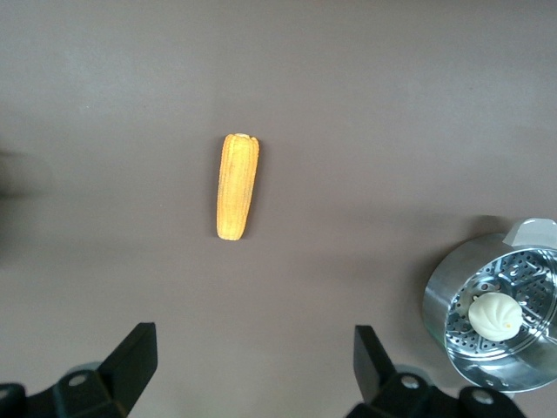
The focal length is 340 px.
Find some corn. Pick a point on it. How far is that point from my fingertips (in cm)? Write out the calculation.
Where the fingertips would meet: at (258, 333), depth ~ 16.4 cm
Corn: at (240, 148), depth ~ 46.1 cm
Ahead = object depth - fingertip depth = 46.1 - 16.4 = 29.7 cm
Right of the fingertips ~ -4.4 cm
Down from the fingertips ~ -14.4 cm
Total distance = sqrt(ahead**2 + right**2 + down**2) = sqrt(29.7**2 + (-4.4)**2 + (-14.4)**2) = 33.3 cm
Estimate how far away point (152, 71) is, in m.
0.474
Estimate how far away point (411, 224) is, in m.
0.538
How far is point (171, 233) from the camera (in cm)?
52.7
